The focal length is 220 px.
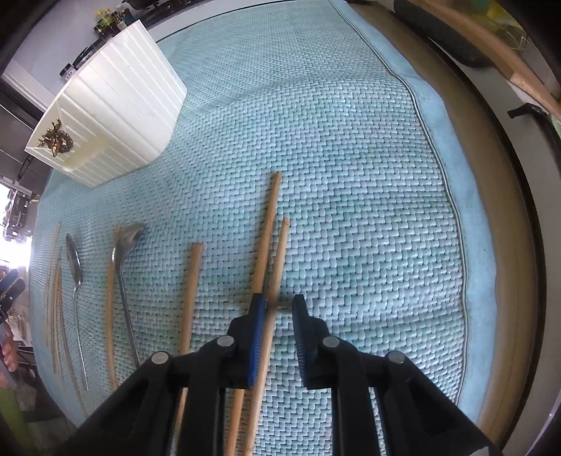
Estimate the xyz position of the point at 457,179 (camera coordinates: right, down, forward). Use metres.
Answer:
(0.140, -0.049, 0.118)

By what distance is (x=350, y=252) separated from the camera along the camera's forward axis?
0.124m

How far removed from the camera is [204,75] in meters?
0.200

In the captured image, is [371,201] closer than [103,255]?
Yes

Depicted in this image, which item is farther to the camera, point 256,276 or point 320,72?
point 320,72

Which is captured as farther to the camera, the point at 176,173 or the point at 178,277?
the point at 176,173

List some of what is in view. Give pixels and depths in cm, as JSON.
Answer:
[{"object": "chopstick", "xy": [278, 266], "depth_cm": 13.0}]

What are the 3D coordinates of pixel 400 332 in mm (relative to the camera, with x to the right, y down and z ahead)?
(75, 54, 107)

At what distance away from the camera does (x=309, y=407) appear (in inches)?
4.18

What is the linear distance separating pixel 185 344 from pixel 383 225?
154mm

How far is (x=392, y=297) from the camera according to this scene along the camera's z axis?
0.371 feet

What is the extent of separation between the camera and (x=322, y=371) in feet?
0.215

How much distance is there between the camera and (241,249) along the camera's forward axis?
0.138 m

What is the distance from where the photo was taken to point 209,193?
0.152 m

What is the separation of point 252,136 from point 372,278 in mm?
136

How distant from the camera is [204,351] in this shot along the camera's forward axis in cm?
6.9

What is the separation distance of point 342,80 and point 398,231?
0.494 feet

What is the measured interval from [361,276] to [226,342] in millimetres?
85
